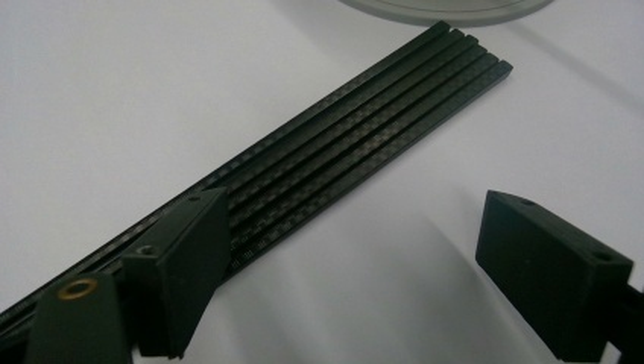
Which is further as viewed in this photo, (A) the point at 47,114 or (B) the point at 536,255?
(A) the point at 47,114

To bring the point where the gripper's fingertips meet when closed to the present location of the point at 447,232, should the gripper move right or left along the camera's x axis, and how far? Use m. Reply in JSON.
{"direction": "right", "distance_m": 0.034}

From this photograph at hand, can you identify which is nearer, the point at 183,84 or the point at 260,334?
the point at 260,334

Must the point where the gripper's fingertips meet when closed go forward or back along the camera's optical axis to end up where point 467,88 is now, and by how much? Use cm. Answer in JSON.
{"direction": "forward", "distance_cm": 2.2}

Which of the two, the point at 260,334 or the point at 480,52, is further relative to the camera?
the point at 480,52

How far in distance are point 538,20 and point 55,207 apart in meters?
0.222

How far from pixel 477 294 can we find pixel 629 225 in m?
0.061

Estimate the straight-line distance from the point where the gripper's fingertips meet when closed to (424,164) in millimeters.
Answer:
34

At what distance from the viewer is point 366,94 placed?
133mm

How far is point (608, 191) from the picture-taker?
0.118 m

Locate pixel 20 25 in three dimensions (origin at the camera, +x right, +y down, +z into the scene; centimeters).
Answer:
(-14.5, -7.5, 15.8)

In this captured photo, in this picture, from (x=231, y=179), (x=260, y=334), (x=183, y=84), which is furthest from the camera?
(x=183, y=84)

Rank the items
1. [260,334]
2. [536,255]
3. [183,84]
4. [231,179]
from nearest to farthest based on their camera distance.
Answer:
[536,255] < [260,334] < [231,179] < [183,84]

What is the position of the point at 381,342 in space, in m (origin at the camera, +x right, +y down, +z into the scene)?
(0.018, 0.047, 0.097)

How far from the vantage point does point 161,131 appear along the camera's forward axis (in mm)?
130

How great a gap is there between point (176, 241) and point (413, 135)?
0.091 m

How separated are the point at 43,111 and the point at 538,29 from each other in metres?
0.223

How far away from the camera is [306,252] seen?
0.109m

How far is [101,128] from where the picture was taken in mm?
131

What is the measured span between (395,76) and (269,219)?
0.079 metres

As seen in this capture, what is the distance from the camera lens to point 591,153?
12.5 cm

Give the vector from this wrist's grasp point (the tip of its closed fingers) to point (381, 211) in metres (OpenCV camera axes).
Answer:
(0.012, 0.004, 0.003)

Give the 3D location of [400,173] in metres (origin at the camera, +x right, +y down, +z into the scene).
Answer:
(0.029, -0.003, 0.122)

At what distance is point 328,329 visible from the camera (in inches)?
3.88

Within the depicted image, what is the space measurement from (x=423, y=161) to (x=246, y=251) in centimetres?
7.1

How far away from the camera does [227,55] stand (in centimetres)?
14.8

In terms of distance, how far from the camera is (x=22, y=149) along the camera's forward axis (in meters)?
0.127
